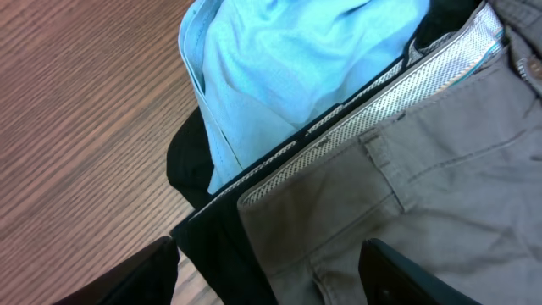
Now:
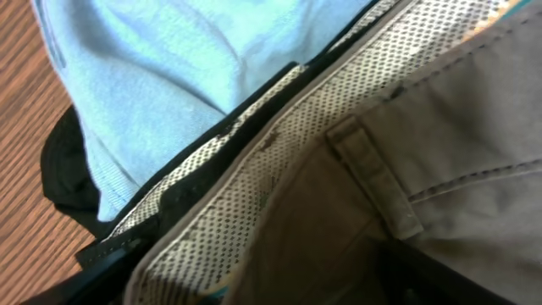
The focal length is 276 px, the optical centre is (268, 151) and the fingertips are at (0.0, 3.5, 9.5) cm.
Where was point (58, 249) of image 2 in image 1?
[164, 216]
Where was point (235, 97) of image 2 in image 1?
[306, 118]
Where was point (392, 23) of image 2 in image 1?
[395, 84]
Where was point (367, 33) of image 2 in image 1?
[383, 88]
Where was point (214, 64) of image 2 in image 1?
[295, 99]
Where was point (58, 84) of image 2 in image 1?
[177, 102]
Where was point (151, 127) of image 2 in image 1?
[258, 132]
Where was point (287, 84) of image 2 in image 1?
[336, 113]
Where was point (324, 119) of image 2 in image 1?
[358, 132]
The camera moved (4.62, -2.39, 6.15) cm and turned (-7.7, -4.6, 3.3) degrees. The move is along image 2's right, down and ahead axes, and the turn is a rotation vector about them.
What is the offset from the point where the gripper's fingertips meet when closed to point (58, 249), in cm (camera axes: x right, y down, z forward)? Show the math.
In image 1: (164, 216)
Lens distortion: small
Corrected for the turn = (164, 216) rotated by (7.7, 4.6, -3.3) degrees = (193, 182)
Disparity in x = 193 − 58 = 135 px
Pixels from centre = 193 − 268 = -75 px
Depth = (focal length × move right − pixels from centre × move ahead) / disparity = (276 × 4.62 − (-75) × 6.15) / 135 = (1275.12 − (-461.25)) / 135 = 1736.37 / 135 = 12.9 cm
Right of the camera = (x − centre x) × depth / focal length = (58 − 268) × 12.9 / 276 = -9.8 cm
Down from the camera = (y − centre y) × depth / focal length = (249 − 151) × 12.9 / 276 = 4.6 cm
From the fingertips = (right, down, depth) − fingertips = (-9.8, 4.6, 12.9) − (0.0, 3.5, 9.5) = (-9.8, 1.1, 3.4) cm
Is that point where the fingertips would close? no
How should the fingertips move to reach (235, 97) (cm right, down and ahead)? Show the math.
In image 1: (306, 118)
Lens distortion: small
Corrected for the turn = (306, 118) rotated by (7.7, 4.6, -3.3) degrees = (327, 76)
Disparity in x = 327 − 235 = 92 px
Pixels from centre = 327 − 268 = 59 px
Depth = (focal length × move right − pixels from centre × move ahead) / disparity = (276 × 4.62 − 59 × 6.15) / 92 = (1275.12 − 362.85) / 92 = 912.27 / 92 = 9.9 cm
Right of the camera = (x − centre x) × depth / focal length = (235 − 268) × 9.9 / 276 = -1.2 cm
Down from the camera = (y − centre y) × depth / focal length = (97 − 151) × 9.9 / 276 = -1.9 cm
From the fingertips = (right, down, depth) − fingertips = (-1.2, -1.9, 9.9) − (0.0, 3.5, 9.5) = (-1.2, -5.4, 0.4) cm
Is that point where the fingertips would close? no
